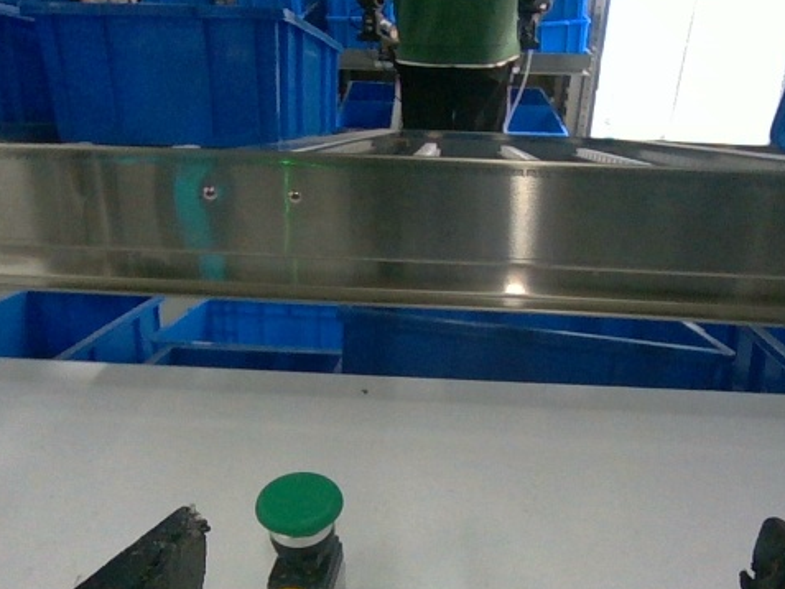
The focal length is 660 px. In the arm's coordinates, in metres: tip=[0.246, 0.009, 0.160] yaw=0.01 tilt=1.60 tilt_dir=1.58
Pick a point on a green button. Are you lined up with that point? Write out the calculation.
Green button: pixel (298, 542)
Spot straight below the gripper: below the picture
Gap right in the picture ≈ -0.060 m
Gap up in the picture ≈ 0.134 m
Picture right, in the arm's axes = (cos(yaw), sin(yaw)) = (cos(0.01), sin(0.01)) = (1.000, 0.010)
Picture up, in the arm's axes = (-sin(yaw), cos(yaw)) = (-0.010, 1.000)
Move = gap right × picture right + gap up × picture up = -0.060 × (1.000, 0.010) + 0.134 × (-0.010, 1.000) = (-0.061, 0.133) m
Target = tip + move = (0.246, 0.009) + (-0.061, 0.133) = (0.185, 0.142) m
Length of the move = √((-0.061)² + 0.133²) = 0.146 m
Lined up (within 0.02 m)? 0.146 ≥ 0.02, so no
